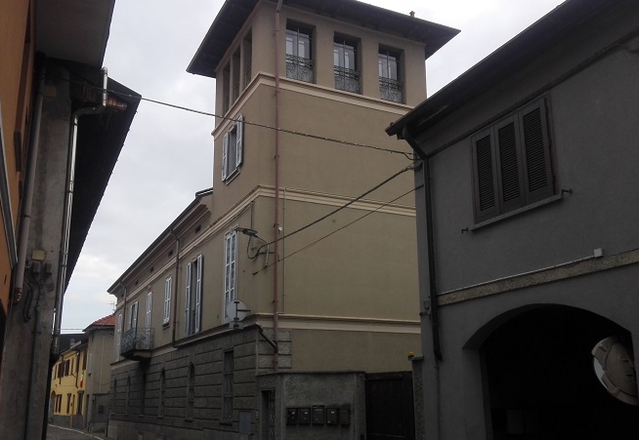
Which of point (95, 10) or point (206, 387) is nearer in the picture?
point (95, 10)

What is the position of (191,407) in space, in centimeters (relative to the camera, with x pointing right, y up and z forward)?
(-400, -588, 2141)

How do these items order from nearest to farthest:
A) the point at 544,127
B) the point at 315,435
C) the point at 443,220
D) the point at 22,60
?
the point at 22,60 < the point at 544,127 < the point at 443,220 < the point at 315,435

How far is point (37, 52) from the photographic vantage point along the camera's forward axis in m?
9.86

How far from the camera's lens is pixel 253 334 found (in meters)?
16.6

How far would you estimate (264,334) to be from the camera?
1634 centimetres

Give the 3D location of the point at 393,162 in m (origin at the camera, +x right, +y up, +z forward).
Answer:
(2.09, 1.63, 19.34)

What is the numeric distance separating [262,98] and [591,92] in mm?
11146

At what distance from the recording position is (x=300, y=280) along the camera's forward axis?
677 inches

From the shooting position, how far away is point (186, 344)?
73.4 ft

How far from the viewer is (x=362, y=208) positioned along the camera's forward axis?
18278 millimetres

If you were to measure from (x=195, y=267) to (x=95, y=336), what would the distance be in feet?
73.7

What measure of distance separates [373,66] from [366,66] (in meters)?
0.23

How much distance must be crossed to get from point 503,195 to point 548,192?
779 mm

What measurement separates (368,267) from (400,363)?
259 cm

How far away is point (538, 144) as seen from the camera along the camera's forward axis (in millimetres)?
8789

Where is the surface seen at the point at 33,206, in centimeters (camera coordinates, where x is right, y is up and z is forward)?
(-421, 20, 1008)

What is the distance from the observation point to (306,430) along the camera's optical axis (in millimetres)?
14373

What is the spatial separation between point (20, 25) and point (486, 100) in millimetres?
6336

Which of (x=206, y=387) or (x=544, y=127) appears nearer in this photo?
(x=544, y=127)

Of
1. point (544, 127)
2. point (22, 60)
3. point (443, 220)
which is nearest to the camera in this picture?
point (22, 60)

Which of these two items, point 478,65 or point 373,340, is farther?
point 373,340

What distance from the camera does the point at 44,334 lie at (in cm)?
972
